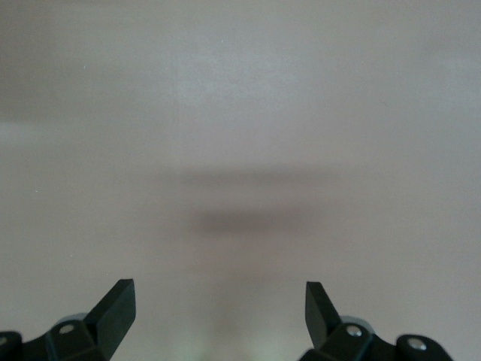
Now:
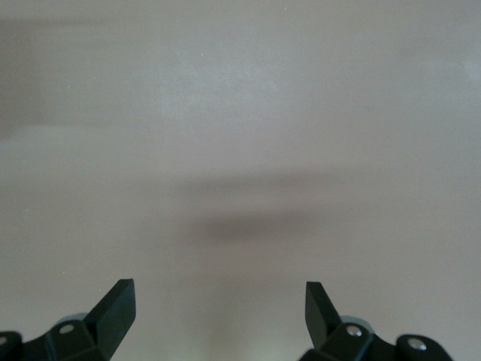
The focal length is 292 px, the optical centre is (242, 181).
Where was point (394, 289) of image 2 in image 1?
[399, 286]
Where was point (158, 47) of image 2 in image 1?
[177, 31]
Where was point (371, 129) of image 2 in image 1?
[388, 126]
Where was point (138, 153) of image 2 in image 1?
[152, 138]
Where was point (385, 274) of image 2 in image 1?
[392, 271]
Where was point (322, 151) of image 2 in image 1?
[338, 146]
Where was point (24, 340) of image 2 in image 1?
on the gripper
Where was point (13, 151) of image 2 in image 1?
[25, 131]
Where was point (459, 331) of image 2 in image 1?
[461, 330]
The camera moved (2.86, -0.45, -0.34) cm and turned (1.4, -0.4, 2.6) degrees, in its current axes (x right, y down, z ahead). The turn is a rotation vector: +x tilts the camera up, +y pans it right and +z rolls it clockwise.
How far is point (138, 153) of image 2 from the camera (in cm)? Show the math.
Same point in image 1: (152, 138)
Lens distortion: small
With the camera's turn undone = (152, 138) rotated by (-1.4, 0.4, -2.6) degrees = (153, 149)
Shift in x = 153 - 138 = 15 px
Pixels from centre = 153 - 242 = -89 px
Depth = (focal length * move right - pixels from centre * move ahead) / shift = (292 * 2.86 - (-89) * (-0.34)) / 15 = (835.12 - 30.26) / 15 = 804.86 / 15 = 53.7 cm
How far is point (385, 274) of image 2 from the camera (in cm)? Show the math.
Same point in image 1: (392, 271)
Lens distortion: small
With the camera's turn undone = (392, 271) rotated by (-1.4, 0.4, -2.6) degrees = (400, 272)
Shift in x = 400 - 385 = 15 px
Pixels from centre = 400 - 242 = 158 px
Depth = (focal length * move right - pixels from centre * move ahead) / shift = (292 * 2.86 - 158 * (-0.34)) / 15 = (835.12 - (-53.72)) / 15 = 888.84 / 15 = 59.3 cm
